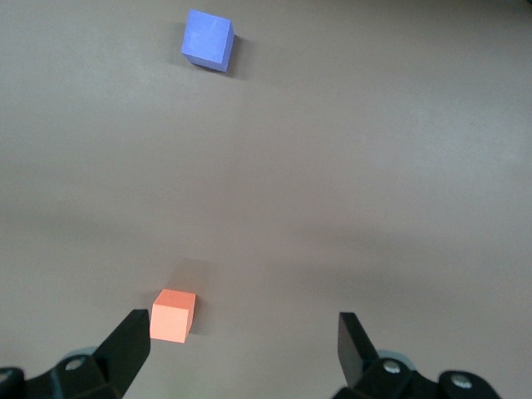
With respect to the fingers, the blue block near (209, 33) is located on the left.
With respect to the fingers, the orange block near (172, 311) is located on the left.
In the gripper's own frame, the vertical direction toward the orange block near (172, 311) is down.
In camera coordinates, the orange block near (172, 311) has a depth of 21.0 inches.
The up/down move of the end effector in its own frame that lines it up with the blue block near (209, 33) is 10.3 inches up.
